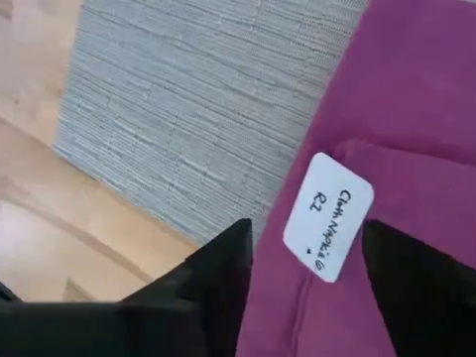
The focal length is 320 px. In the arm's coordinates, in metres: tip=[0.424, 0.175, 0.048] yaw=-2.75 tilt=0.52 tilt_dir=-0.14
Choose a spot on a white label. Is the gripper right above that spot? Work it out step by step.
White label: at (308, 224)
Where the gripper would land: (341, 212)
Gap right in the image ≈ -0.016 m
Gap up in the image ≈ -0.007 m
Image right, in the arm's axes = (cos(yaw), sin(yaw)) = (cos(-2.75), sin(-2.75)) = (-0.924, -0.382)
Image up, in the arm's axes = (-sin(yaw), cos(yaw)) = (0.382, -0.924)
Move = gap right × image right + gap up × image up = -0.016 × (-0.924, -0.382) + (-0.007) × (0.382, -0.924) = (0.012, 0.013) m
Target = tip + move = (0.424, 0.175) + (0.012, 0.013) = (0.436, 0.188) m
Distance to move = √(0.012² + 0.013²) = 0.018 m
Lined up (within 0.02 m)? 0.018 < 0.02, so yes
